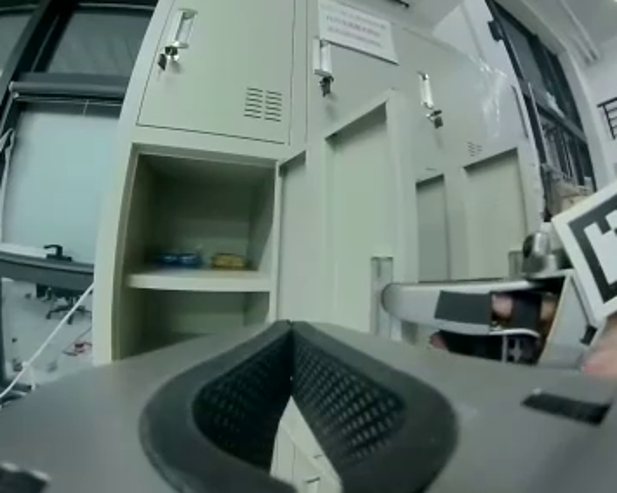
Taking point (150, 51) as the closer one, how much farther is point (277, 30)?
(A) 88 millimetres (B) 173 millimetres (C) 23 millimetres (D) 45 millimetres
A
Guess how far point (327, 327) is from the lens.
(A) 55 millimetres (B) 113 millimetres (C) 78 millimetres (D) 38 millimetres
B
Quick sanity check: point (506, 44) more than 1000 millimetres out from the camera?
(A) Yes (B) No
A
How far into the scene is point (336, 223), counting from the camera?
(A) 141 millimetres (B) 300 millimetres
B
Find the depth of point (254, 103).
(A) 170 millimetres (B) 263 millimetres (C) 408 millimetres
C
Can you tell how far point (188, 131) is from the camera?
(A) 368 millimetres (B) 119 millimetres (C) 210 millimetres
A
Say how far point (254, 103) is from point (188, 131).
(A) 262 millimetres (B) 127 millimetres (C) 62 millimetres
B
